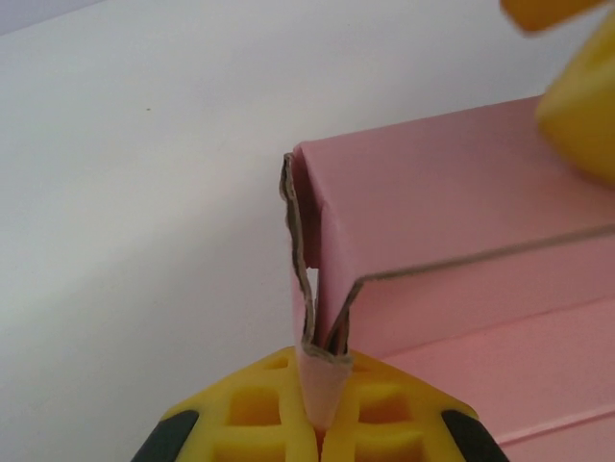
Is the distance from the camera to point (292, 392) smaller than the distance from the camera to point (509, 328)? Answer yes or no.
yes

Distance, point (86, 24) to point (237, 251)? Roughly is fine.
0.32 meters

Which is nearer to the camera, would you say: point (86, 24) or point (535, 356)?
point (535, 356)

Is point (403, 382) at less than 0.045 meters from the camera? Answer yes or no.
no

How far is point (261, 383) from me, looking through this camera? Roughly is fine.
0.07 meters

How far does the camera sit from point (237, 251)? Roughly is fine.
0.18 meters

